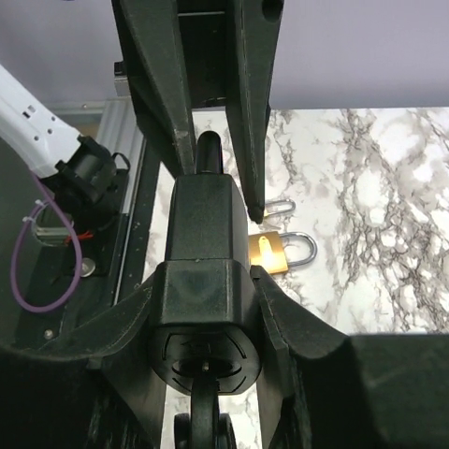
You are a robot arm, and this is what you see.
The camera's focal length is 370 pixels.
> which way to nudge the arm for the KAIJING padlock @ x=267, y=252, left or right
right
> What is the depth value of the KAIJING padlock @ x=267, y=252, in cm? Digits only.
52.3
